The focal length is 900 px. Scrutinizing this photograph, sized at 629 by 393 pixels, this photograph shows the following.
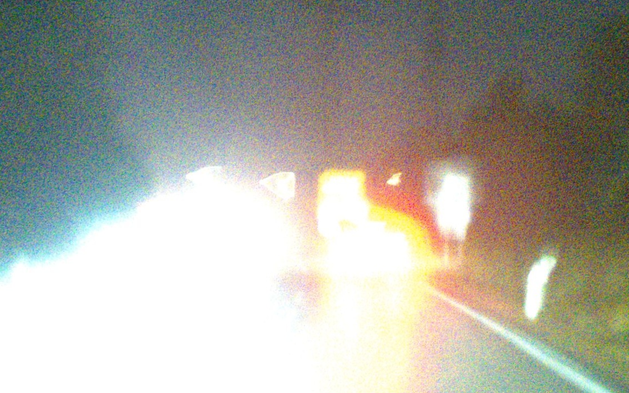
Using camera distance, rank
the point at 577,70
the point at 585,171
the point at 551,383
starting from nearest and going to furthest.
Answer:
the point at 551,383
the point at 577,70
the point at 585,171

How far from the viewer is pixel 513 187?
35.3 m

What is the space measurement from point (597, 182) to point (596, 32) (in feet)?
22.5

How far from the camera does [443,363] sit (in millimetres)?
10332

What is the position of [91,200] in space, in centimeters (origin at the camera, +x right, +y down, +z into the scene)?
(-911, 16, 3836)

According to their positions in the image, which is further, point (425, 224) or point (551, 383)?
point (425, 224)

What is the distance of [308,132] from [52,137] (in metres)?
42.6

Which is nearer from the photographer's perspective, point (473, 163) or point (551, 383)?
point (551, 383)

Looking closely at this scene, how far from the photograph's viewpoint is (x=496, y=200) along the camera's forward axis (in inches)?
1394

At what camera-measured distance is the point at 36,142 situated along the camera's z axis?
3596cm

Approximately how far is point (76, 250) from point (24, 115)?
6976mm

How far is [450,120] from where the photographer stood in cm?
3564

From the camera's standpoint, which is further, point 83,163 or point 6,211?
point 83,163

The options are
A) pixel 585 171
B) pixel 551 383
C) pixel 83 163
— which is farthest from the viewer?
pixel 83 163

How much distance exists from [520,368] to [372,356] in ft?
6.55

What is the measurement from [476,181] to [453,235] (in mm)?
2279

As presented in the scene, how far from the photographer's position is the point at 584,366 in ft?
32.3

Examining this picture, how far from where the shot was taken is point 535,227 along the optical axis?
3575 cm

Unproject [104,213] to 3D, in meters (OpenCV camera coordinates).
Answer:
(-8.70, 0.68, 38.84)

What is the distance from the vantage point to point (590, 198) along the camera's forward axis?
2977 cm

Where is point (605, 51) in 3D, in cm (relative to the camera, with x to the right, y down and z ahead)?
(802, -384, 2445)

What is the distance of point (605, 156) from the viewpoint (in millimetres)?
26847

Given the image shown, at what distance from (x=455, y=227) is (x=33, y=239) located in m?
15.8
